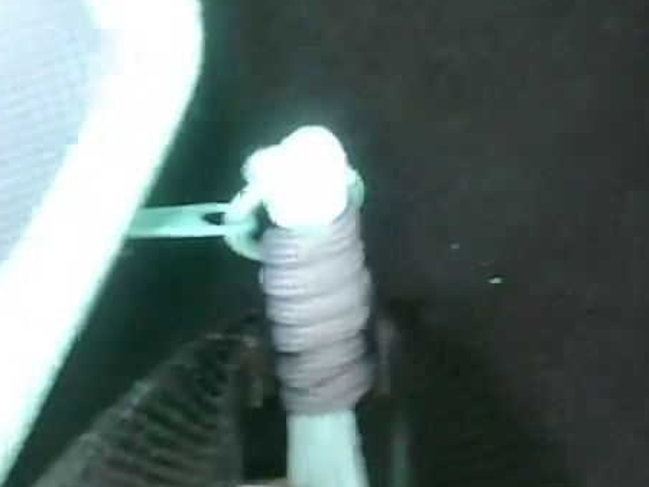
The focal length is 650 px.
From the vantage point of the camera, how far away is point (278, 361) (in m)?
0.118

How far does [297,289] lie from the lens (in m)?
0.111

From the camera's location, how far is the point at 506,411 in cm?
9.8

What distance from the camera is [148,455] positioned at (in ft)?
0.296

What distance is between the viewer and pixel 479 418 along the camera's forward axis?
0.097m

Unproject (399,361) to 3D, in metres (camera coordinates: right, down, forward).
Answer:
(0.013, 0.020, 0.110)

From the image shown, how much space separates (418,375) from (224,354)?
0.109 ft

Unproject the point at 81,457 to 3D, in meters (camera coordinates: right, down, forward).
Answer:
(-0.032, 0.028, 0.088)

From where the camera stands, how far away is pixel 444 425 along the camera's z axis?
0.096 metres

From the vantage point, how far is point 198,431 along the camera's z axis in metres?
0.095

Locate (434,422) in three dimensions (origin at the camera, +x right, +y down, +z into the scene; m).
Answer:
(0.016, 0.026, 0.096)

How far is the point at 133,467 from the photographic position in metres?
0.088

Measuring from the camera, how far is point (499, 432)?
0.094 metres
